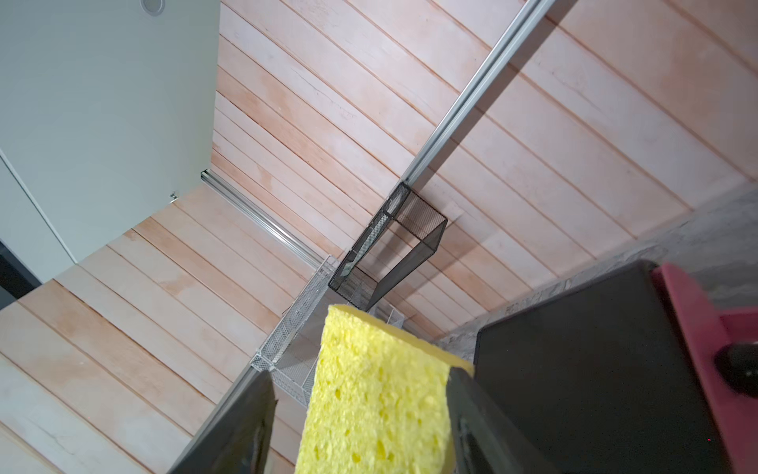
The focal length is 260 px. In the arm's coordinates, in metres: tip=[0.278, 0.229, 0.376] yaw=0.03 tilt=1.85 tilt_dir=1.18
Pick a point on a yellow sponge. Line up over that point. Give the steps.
Yellow sponge: pixel (377, 390)
Where the gripper would land: (425, 432)
Error right in the picture: about -0.006 m
Error up in the picture: about 0.021 m
Picture right, in the arm's axes = (cos(yaw), sin(yaw)) = (cos(0.03), sin(0.03)) = (1.000, 0.030)
Picture up, in the arm's axes = (-sin(yaw), cos(yaw)) = (-0.030, 1.000)
Move = error right * picture right + error up * picture up = -0.006 * (1.000, 0.030) + 0.021 * (-0.030, 1.000) = (-0.007, 0.021) m
New position = tip + move = (0.278, 0.229) + (-0.007, 0.021) = (0.271, 0.250) m
Length of the move = sqrt((-0.007)^2 + 0.021^2) = 0.022 m
Lined up before moving (within 0.02 m)? 0.022 >= 0.02, so no
